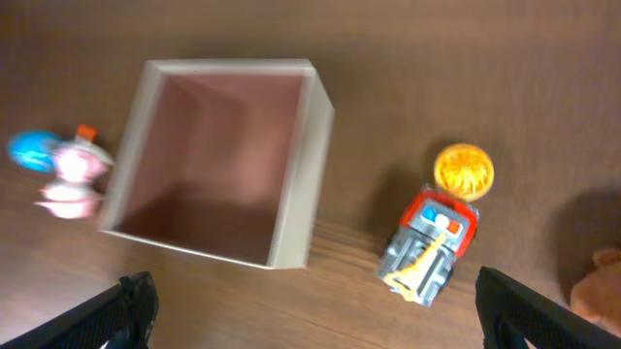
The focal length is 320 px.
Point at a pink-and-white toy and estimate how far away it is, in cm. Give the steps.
Location: (82, 161)
Edges: (62, 217), (93, 129)
Size in the image = sqrt((93 - 62)**2 + (217 - 129)**2) = 93 px
Real size ~ 12.6 cm
Depth = focal length * real size / size in the image = 320 * 12.6 / 93 = 43.4 cm
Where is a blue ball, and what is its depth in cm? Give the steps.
Location: (33, 144)
Edges: (27, 168), (38, 131)
Size in the image = sqrt((38 - 27)**2 + (168 - 131)**2) = 39 px
Real size ~ 5.6 cm
Depth = focal length * real size / size in the image = 320 * 5.6 / 39 = 45.9 cm
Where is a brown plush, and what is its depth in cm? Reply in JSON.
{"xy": [596, 292], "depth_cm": 24.7}
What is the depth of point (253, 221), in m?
0.377
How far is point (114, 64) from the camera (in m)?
0.528
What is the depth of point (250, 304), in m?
0.353
